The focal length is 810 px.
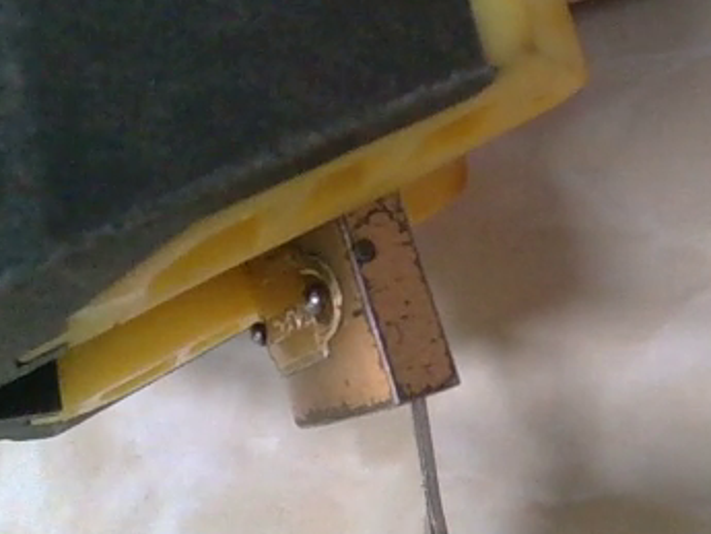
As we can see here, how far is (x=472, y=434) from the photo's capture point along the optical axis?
0.11 m

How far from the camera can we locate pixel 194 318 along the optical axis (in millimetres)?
90

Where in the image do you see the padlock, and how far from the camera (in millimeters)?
(355,320), 80 millimeters

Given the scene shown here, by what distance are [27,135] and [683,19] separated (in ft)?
0.33

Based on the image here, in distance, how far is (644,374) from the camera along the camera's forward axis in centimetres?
9.9

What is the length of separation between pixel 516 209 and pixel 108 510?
0.10 m

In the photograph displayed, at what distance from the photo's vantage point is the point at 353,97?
0.175 ft

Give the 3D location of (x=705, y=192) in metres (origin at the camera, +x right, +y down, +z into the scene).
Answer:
(0.046, -0.010, 0.103)

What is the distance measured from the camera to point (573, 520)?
9.7cm

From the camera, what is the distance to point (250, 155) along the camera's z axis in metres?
0.05

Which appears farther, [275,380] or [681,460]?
[275,380]

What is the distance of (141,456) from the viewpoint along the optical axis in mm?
155

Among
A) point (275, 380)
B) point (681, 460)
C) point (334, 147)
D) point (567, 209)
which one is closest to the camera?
point (334, 147)

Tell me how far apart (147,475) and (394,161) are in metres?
0.11

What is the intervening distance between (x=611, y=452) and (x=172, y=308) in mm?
55

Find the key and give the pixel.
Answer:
(431, 491)

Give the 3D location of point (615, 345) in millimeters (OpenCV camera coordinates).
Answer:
(34, 10, 103)

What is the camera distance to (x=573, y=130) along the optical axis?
0.12 meters
